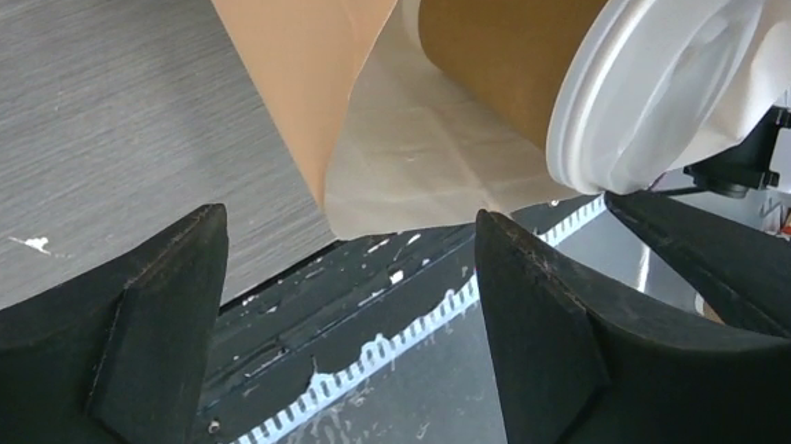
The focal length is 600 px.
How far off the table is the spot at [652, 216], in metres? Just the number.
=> 0.258
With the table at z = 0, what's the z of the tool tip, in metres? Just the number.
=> 0.240
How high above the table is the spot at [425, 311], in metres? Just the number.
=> 0.000
